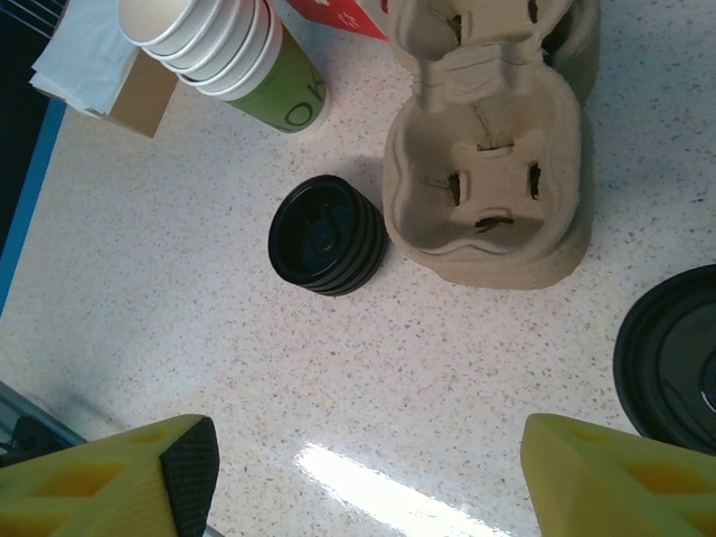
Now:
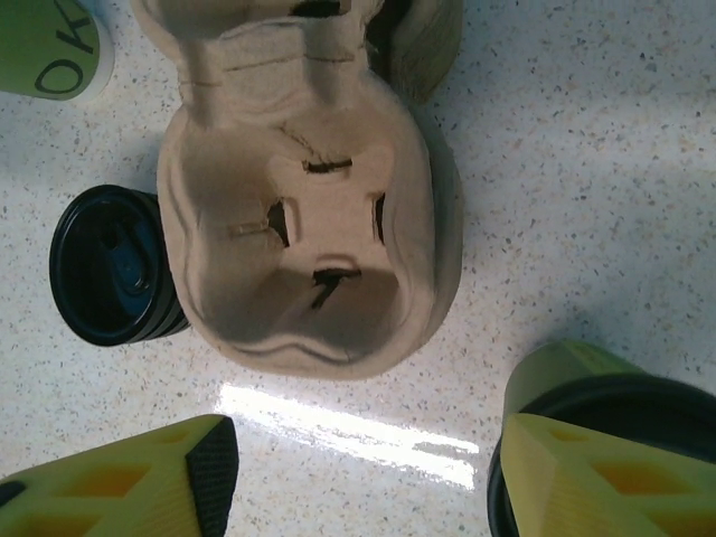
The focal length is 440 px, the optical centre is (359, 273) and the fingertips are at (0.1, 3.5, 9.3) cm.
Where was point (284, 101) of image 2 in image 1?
[483, 85]
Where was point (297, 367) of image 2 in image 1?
[468, 260]
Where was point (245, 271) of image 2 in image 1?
[430, 211]
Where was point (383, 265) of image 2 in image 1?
[531, 213]
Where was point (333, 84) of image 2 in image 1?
[515, 77]
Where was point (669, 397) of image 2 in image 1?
out of view
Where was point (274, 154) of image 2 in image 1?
[457, 141]
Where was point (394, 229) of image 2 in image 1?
[550, 159]
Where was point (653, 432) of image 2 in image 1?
out of view
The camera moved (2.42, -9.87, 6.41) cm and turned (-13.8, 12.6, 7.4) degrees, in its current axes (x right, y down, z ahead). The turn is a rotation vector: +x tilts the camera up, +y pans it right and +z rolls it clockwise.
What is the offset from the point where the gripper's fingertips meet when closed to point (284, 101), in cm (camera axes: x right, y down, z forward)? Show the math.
Same point in image 1: (483, 85)
Lens distortion: small
Corrected for the turn = (483, 85) rotated by (13.8, -12.6, -7.4) degrees = (359, -59)
Shift in y = -59 - 101 = -160 px
Pixels from centre = -59 - 273 = -332 px
Depth = (focal length * move down - pixels from centre * move ahead) / shift = (440 * (-9.87) - (-332) * 6.41) / (-160) = (-4342.8 - (-2128.12)) / (-160) = -2214.68 / (-160) = 13.8 cm
Right of the camera = (x - centre x) * depth / focal length = (284 - 359) * 13.8 / 440 = -2.4 cm
Down from the camera = (y - centre y) * depth / focal length = (101 - 273) * 13.8 / 440 = -5.4 cm
From the fingertips = (right, down, depth) - fingertips = (-2.4, -5.4, 13.8) - (0.1, 3.5, 9.3) = (-2.5, -8.9, 4.5) cm
Would closing now pinch that exact spot? no
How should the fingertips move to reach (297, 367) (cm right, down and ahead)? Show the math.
Same point in image 1: (468, 260)
Lens distortion: small
Corrected for the turn = (468, 260) rotated by (13.8, -12.6, -7.4) degrees = (362, 145)
Shift in y = 145 - 367 = -222 px
Pixels from centre = 145 - 273 = -128 px
Depth = (focal length * move down - pixels from centre * move ahead) / shift = (440 * (-9.87) - (-128) * 6.41) / (-222) = (-4342.8 - (-820.48)) / (-222) = -3522.32 / (-222) = 15.9 cm
Right of the camera = (x - centre x) * depth / focal length = (297 - 359) * 15.9 / 440 = -2.2 cm
Down from the camera = (y - centre y) * depth / focal length = (367 - 273) * 15.9 / 440 = 3.4 cm
From the fingertips = (right, down, depth) - fingertips = (-2.2, 3.4, 15.9) - (0.1, 3.5, 9.3) = (-2.3, -0.1, 6.6) cm
Would closing now pinch that exact spot? no
